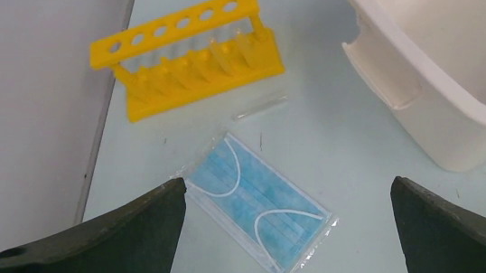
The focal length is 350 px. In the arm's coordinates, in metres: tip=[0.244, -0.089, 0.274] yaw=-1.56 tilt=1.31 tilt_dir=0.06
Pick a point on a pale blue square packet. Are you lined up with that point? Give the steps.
Pale blue square packet: pixel (262, 209)
Spot straight below the gripper: (337, 260)
Gap right in the image ≈ -0.086 m
Gap up in the image ≈ 0.062 m
Image right, in the arm's axes = (cos(yaw), sin(yaw)) = (cos(-1.56), sin(-1.56)) = (0.011, -1.000)
Image up, in the arm's axes = (-sin(yaw), cos(yaw)) = (1.000, 0.011)
Move = gap right × image right + gap up × image up = -0.086 × (0.011, -1.000) + 0.062 × (1.000, 0.011) = (0.061, 0.087) m
New position = tip + move = (0.244, -0.089) + (0.061, 0.087) = (0.305, -0.002) m
Distance to move = √(0.061² + 0.087²) = 0.106 m
Lined up (within 0.02 m)? 0.106 ≥ 0.02, so no
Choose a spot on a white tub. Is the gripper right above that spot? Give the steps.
White tub: pixel (466, 44)
Spot straight below the gripper: (337, 260)
Gap right in the image ≈ 0.181 m
Gap up in the image ≈ 0.257 m
Image right, in the arm's axes = (cos(yaw), sin(yaw)) = (cos(-1.56), sin(-1.56)) = (0.011, -1.000)
Image up, in the arm's axes = (-sin(yaw), cos(yaw)) = (1.000, 0.011)
Move = gap right × image right + gap up × image up = 0.181 × (0.011, -1.000) + 0.257 × (1.000, 0.011) = (0.259, -0.178) m
New position = tip + move = (0.244, -0.089) + (0.259, -0.178) = (0.503, -0.267) m
Distance to move = √(0.259² + (-0.178)²) = 0.314 m
Lined up (within 0.02 m)? 0.314 ≥ 0.02, so no
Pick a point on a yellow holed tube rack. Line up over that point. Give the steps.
Yellow holed tube rack: pixel (244, 60)
Spot straight below the gripper: (337, 260)
Gap right in the image ≈ -0.113 m
Gap up in the image ≈ 0.270 m
Image right, in the arm's axes = (cos(yaw), sin(yaw)) = (cos(-1.56), sin(-1.56)) = (0.011, -1.000)
Image up, in the arm's axes = (-sin(yaw), cos(yaw)) = (1.000, 0.011)
Move = gap right × image right + gap up × image up = -0.113 × (0.011, -1.000) + 0.270 × (1.000, 0.011) = (0.269, 0.116) m
New position = tip + move = (0.244, -0.089) + (0.269, 0.116) = (0.513, 0.027) m
Distance to move = √(0.269² + 0.116²) = 0.293 m
Lined up before the move (within 0.02 m)? 0.293 ≥ 0.02, so no
